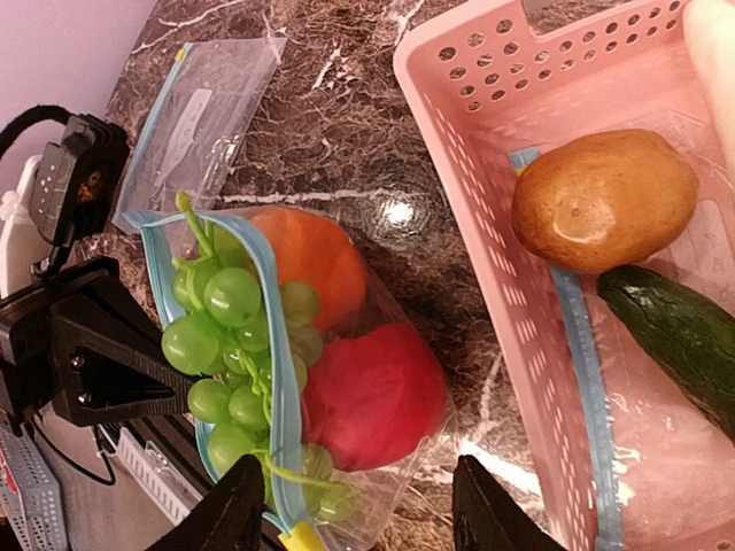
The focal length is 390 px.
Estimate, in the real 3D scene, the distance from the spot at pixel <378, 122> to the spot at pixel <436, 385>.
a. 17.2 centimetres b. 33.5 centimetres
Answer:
a. 17.2 centimetres
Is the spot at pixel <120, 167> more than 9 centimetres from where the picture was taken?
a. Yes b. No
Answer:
a. Yes
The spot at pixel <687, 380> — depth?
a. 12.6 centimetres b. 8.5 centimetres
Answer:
a. 12.6 centimetres
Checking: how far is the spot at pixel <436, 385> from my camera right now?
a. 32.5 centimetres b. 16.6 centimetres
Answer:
b. 16.6 centimetres
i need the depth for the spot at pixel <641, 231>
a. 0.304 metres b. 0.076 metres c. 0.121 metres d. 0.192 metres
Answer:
c. 0.121 metres
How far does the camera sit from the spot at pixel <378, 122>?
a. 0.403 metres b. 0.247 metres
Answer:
b. 0.247 metres
